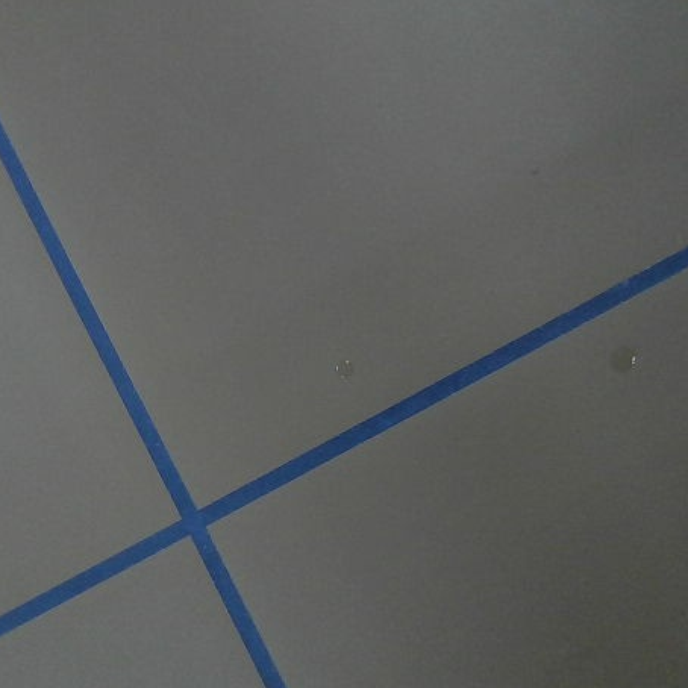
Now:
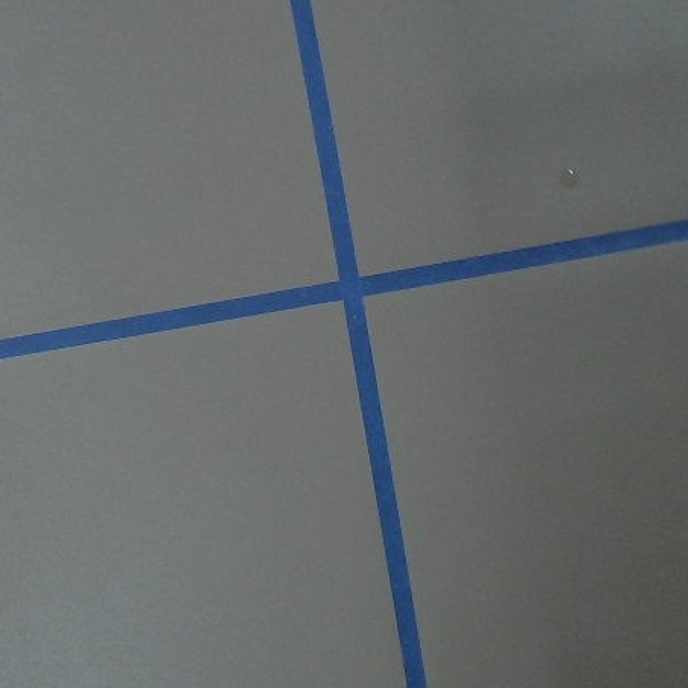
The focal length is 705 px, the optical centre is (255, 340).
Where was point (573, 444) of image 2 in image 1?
[432, 602]
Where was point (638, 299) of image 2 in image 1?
[440, 453]
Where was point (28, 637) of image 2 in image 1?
out of view
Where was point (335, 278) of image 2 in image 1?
[177, 517]
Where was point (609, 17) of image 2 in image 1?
[330, 227]
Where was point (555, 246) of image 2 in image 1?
[353, 430]
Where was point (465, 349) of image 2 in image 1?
[308, 545]
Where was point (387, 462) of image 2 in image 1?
[275, 670]
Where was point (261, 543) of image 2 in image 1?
out of view
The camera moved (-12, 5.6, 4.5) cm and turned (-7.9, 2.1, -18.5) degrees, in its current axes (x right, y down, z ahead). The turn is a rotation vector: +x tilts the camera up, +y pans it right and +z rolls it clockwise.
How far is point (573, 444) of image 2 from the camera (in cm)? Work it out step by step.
Same point in image 1: (432, 602)
Lens distortion: small
With the camera's turn undone = (432, 602) rotated by (7.9, -2.1, 18.5) degrees = (326, 532)
Shift in x = 326 - 573 = -247 px
Pixels from centre = 326 - 255 = 71 px
Depth = (focal length × move right - pixels from centre × move ahead) / shift = (705 × (-12) - 71 × 4.5) / (-247) = (-8460 - 319.5) / (-247) = -8779.5 / (-247) = 35.5 cm
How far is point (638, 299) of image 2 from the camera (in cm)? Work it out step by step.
Same point in image 1: (440, 453)
Lens distortion: small
With the camera's turn undone = (440, 453) rotated by (7.9, -2.1, 18.5) degrees = (381, 403)
Shift in x = 381 - 638 = -257 px
Pixels from centre = 381 - 255 = 126 px
Depth = (focal length × move right - pixels from centre × move ahead) / shift = (705 × (-12) - 126 × 4.5) / (-257) = (-8460 - 567) / (-257) = -9027 / (-257) = 35.1 cm
